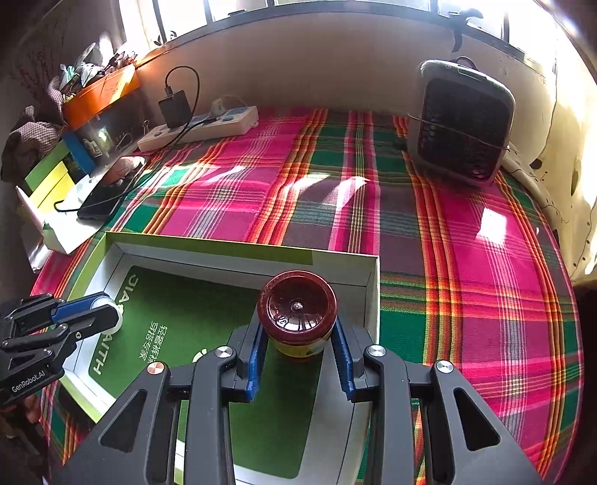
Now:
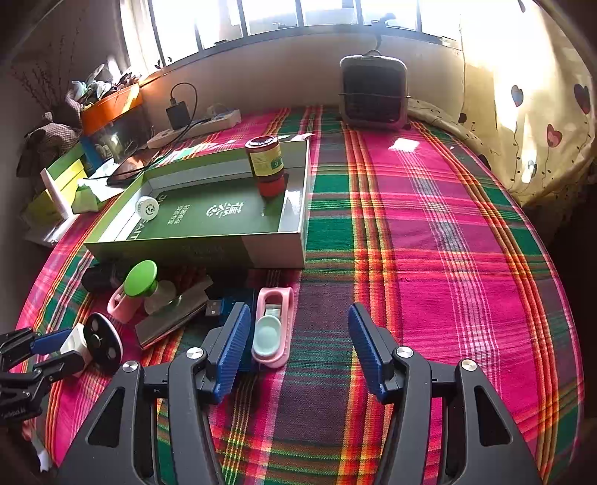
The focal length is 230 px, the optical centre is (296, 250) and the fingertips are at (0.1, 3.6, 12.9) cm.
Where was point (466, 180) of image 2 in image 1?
[552, 314]
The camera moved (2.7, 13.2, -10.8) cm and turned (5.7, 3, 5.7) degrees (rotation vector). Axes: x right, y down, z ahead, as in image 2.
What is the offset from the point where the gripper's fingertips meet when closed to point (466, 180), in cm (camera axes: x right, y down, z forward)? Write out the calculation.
Match in image 1: (552, 314)
Lens distortion: too large to triangulate
Depth by eye ≈ 21.8 cm
Right of the camera ≈ 21.1 cm
Down from the camera ≈ -8.6 cm
From the fingertips = (right, down, depth) - fingertips = (21.1, -8.6, 21.8) - (0.1, 3.6, 12.9) = (21.0, -12.2, 8.9) cm
Would the fingertips close on that exact spot? no
